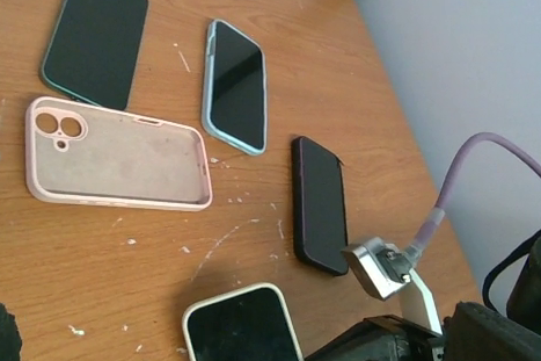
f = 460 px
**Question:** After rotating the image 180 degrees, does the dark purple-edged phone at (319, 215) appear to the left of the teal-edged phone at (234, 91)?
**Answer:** yes

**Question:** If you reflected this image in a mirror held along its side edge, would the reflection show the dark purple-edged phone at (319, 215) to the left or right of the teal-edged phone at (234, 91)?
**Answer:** left

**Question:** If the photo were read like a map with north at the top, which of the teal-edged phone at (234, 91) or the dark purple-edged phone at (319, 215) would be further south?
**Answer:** the dark purple-edged phone

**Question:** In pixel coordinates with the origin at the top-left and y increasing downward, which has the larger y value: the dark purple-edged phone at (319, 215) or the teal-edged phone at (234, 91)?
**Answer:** the dark purple-edged phone

